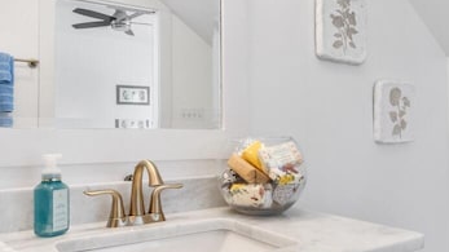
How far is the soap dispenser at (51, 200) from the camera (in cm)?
88.7
